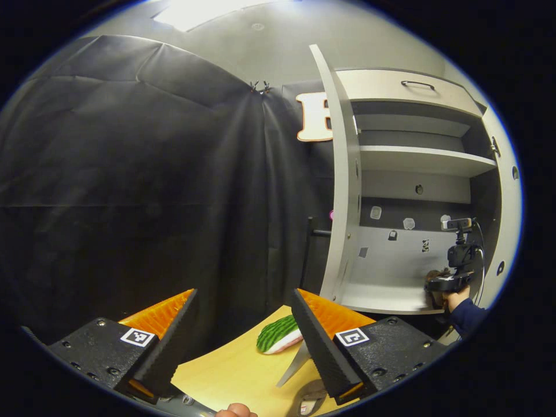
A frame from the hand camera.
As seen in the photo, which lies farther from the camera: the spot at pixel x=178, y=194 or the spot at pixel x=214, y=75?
The spot at pixel x=214, y=75 is farther.
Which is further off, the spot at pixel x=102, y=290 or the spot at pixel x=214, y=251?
That would be the spot at pixel x=214, y=251.
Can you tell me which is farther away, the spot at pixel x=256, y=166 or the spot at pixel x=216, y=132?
The more distant is the spot at pixel x=256, y=166.
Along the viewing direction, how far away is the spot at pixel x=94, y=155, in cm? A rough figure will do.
Close to 23 cm.
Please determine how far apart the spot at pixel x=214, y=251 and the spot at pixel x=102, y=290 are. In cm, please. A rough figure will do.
Best guess: 39 cm.
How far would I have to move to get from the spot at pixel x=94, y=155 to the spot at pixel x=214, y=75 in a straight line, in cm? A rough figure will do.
roughly 62 cm
